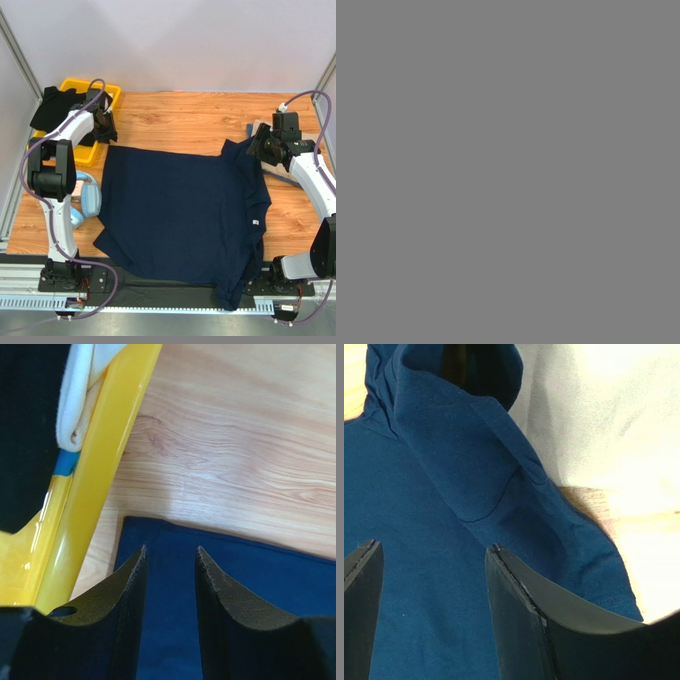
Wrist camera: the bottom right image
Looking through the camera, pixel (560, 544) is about 0.260 m away.
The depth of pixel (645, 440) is 0.198 m.
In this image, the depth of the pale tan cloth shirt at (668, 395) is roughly 0.196 m.
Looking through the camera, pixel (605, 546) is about 0.267 m away.
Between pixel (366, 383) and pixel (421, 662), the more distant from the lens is pixel (421, 662).
